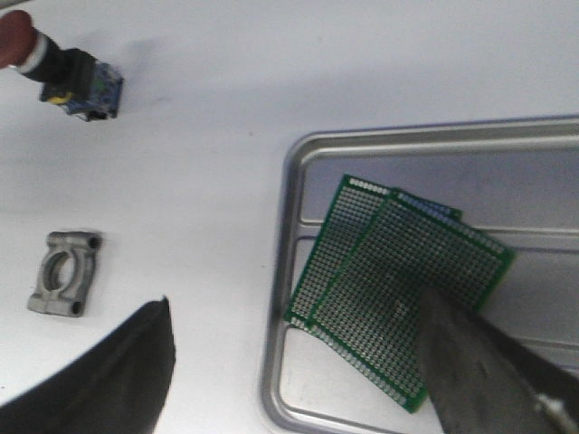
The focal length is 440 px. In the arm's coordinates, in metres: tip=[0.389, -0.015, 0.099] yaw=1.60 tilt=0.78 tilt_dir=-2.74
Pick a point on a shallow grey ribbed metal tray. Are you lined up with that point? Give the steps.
Shallow grey ribbed metal tray: at (509, 172)
Going straight down, the gripper lands at: (371, 345)
Offset right in the image ~ 0.068 m
Offset up in the image ~ 0.072 m
Image right, in the arm's axes = (cos(yaw), sin(yaw)) = (cos(1.60), sin(1.60)) = (-0.029, 1.000)
Image up, in the arm's axes = (-sin(yaw), cos(yaw)) = (-1.000, -0.029)
Move = offset right * image right + offset up * image up = 0.068 * (-0.029, 1.000) + 0.072 * (-1.000, -0.029) = (-0.074, 0.066) m
Target = tip + move = (0.389, -0.015) + (-0.074, 0.066) = (0.315, 0.051) m
Length of the move = sqrt((-0.074)**2 + 0.066**2) = 0.099 m
Lined up (within 0.02 m)? 0.099 >= 0.02, so no
